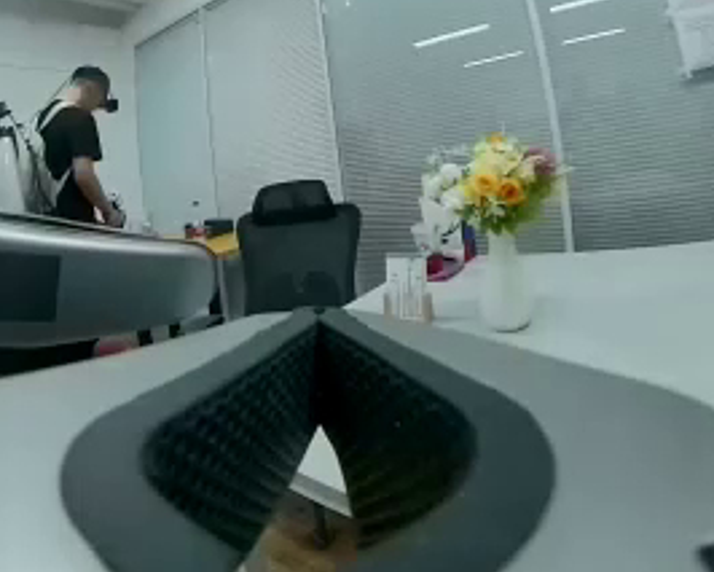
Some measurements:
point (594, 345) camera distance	0.66 m
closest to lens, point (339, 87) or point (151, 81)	Point (339, 87)
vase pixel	(505, 294)
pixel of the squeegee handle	Not visible
